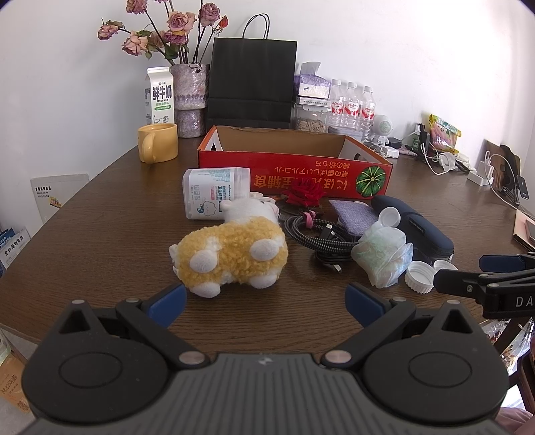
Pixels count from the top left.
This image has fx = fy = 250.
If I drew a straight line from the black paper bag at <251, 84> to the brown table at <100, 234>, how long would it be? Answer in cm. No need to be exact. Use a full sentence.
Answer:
The vector from the black paper bag at <251, 84> to the brown table at <100, 234> has a length of 60 cm.
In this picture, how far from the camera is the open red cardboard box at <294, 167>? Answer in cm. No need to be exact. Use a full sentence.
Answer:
Along the camera's viewing axis, the open red cardboard box at <294, 167> is 38 cm out.
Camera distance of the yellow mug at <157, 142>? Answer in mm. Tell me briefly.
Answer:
The depth of the yellow mug at <157, 142> is 489 mm.
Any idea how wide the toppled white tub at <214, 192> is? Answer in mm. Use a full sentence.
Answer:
A grasp on the toppled white tub at <214, 192> requires a jaw opening of about 82 mm.
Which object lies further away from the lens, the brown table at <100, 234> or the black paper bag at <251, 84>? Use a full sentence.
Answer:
Comparing the brown table at <100, 234> with the black paper bag at <251, 84>, the object at greater depth is the black paper bag.
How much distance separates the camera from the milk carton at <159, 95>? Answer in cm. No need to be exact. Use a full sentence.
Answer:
The camera sees the milk carton at <159, 95> at a depth of 60 cm.
